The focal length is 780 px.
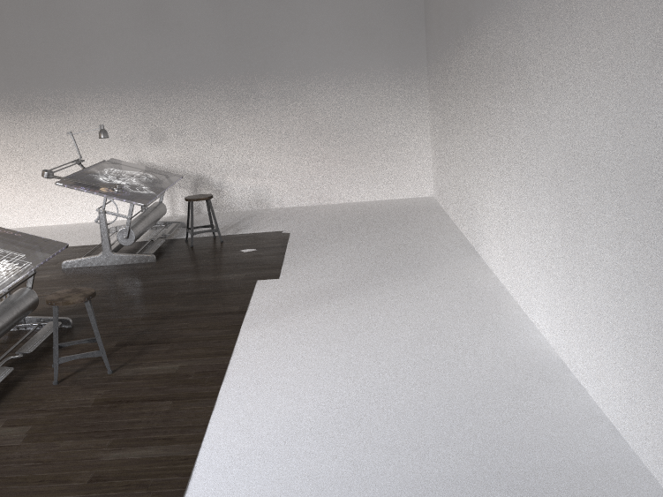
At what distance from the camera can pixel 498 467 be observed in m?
3.54

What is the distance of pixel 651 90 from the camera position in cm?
308

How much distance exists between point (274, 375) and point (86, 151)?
259 inches

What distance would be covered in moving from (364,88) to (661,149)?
24.0 ft

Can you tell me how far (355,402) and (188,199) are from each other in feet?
15.4

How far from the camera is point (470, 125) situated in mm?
7158

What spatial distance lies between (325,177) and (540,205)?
5.69 meters

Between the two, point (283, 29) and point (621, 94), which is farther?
point (283, 29)

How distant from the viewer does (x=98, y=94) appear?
10.1 metres

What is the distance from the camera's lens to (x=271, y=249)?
26.5 feet

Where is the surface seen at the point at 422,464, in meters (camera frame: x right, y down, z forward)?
(0.41, 0.98, 3.61)

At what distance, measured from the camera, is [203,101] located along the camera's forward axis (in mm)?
10143

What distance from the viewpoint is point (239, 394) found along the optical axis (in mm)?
4525

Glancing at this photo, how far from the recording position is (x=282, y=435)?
3979 mm

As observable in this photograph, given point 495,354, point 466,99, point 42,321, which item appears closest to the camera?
point 495,354

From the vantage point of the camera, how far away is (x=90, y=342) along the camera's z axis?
5205 mm

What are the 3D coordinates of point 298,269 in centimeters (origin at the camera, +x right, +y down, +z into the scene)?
(-30, 19, 719)

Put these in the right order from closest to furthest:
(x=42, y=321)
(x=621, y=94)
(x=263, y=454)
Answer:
(x=621, y=94), (x=263, y=454), (x=42, y=321)

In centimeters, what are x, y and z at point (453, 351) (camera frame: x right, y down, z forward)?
(76, 64, 494)

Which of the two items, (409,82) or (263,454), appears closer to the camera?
(263,454)

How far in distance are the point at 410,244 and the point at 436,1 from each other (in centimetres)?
289

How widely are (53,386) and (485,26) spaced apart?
13.6 ft

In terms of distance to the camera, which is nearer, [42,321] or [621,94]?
[621,94]
